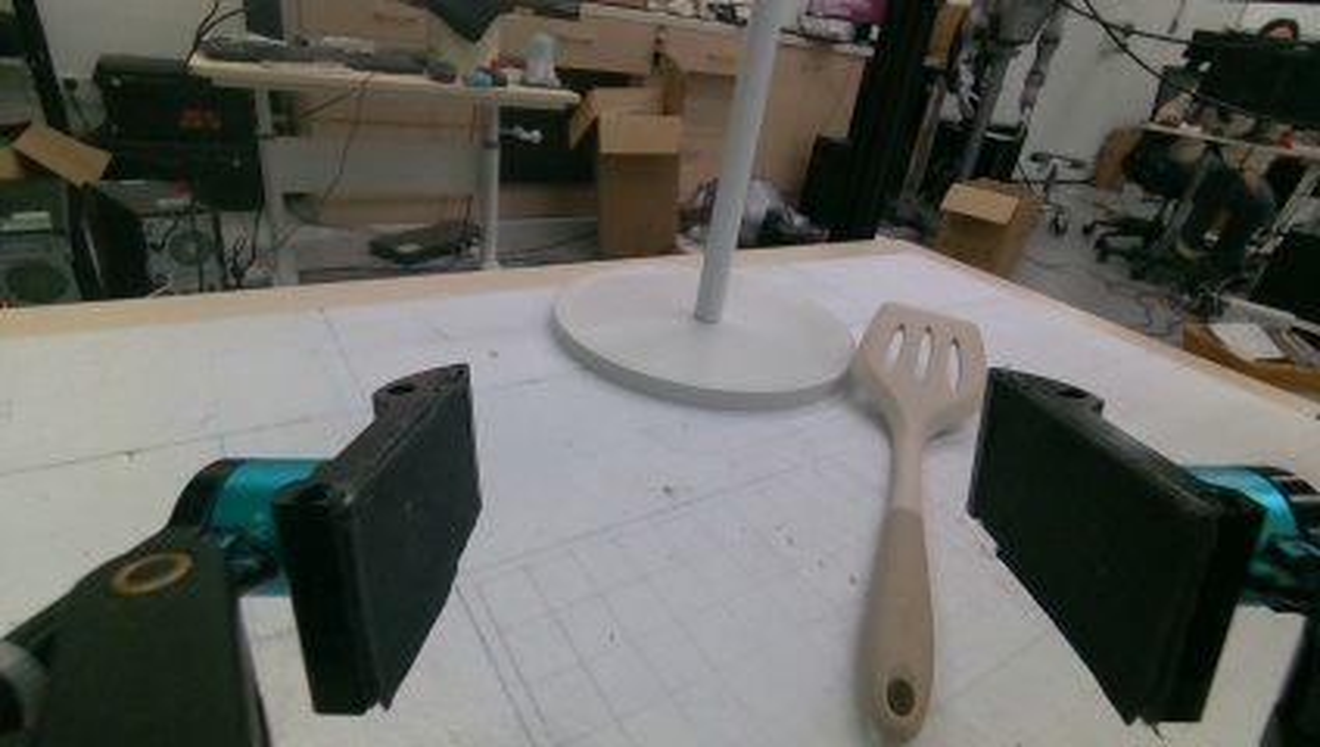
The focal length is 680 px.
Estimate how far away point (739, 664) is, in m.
0.234
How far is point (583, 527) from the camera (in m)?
0.286
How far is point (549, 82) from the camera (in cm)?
170.9
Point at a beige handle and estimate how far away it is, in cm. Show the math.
Position in the image: (901, 627)
Endpoints: (867, 625), (932, 625)
Span in pixels = 932 - 867 = 65 px
Physical span ≈ 2.3 cm
Distance from the camera = focal length × physical span / span in pixels = 680 × 2.3 / 65 = 24.1 cm
